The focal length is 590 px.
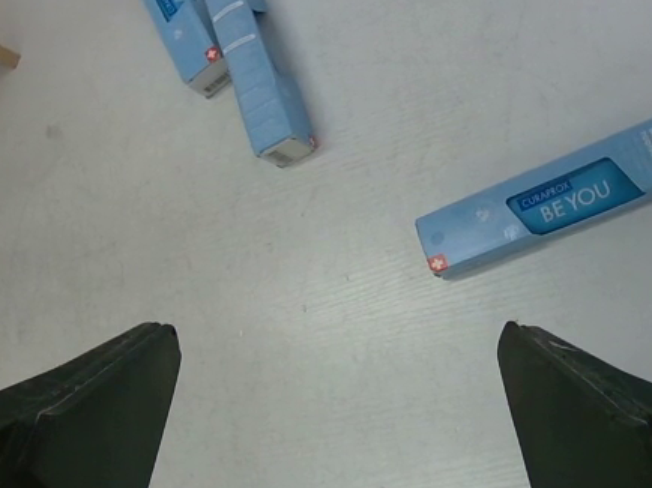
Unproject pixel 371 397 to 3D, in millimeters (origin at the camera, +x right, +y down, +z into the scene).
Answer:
(31, 103, 394)

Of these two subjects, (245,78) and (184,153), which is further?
(184,153)

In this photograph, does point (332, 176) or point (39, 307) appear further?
point (39, 307)

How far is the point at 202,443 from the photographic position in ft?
1.445

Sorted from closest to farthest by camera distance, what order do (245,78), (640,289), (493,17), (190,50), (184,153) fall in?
(640,289) → (493,17) → (245,78) → (190,50) → (184,153)

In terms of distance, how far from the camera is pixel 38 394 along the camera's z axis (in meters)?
0.095

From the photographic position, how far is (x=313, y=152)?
0.436 metres

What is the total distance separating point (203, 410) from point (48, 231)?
0.737ft

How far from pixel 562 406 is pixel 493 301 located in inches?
10.62

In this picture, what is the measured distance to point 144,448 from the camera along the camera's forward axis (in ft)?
0.426

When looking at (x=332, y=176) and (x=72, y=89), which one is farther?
(x=72, y=89)

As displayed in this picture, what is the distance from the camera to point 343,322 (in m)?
0.409

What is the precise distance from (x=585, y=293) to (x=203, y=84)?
0.313m

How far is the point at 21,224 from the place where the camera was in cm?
54.7

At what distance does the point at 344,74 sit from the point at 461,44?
86mm

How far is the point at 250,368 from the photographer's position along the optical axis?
433mm

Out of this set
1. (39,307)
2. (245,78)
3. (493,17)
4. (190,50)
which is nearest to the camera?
(493,17)

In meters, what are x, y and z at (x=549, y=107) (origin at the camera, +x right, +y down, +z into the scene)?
(0.142, -0.087, 0.373)

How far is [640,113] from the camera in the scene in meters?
0.351

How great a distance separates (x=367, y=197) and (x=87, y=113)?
281 millimetres

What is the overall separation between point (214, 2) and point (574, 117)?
27.0 centimetres

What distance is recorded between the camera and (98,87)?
0.531 m

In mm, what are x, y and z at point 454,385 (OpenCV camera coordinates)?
(82, 90, 373)
